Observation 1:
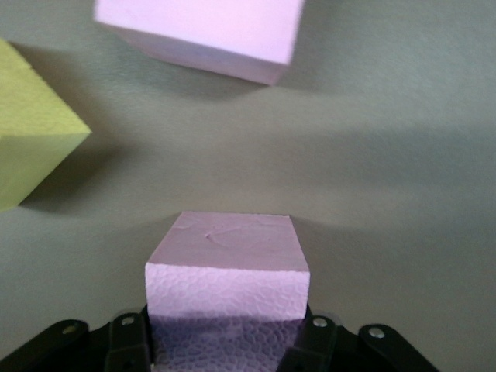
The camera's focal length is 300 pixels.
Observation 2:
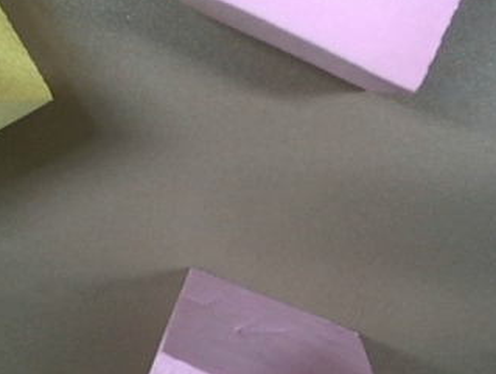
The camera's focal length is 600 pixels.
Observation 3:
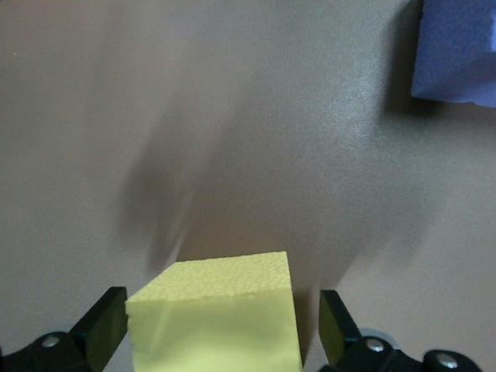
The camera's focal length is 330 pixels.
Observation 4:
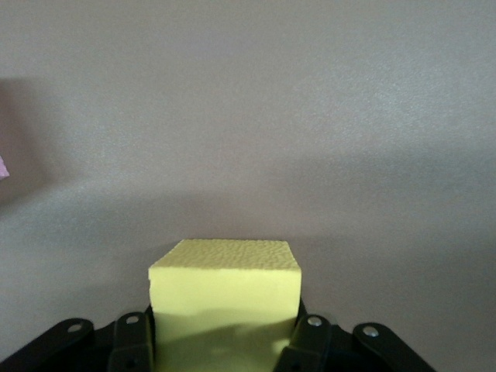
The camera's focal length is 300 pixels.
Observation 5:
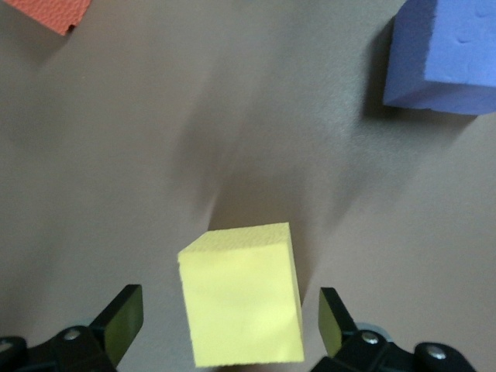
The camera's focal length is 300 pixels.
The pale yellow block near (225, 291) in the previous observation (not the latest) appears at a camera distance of 4.5 inches.
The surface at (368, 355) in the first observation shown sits 3.9 inches from the camera.
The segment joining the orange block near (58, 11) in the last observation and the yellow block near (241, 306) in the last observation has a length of 8.9 inches.
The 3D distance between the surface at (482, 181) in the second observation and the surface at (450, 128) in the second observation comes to 0.8 inches.
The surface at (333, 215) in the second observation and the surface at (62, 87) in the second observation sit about 3.7 inches from each other.
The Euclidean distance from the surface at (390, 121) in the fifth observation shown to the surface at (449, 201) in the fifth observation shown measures 2.6 inches.
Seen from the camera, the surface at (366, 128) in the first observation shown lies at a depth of 6.2 inches.
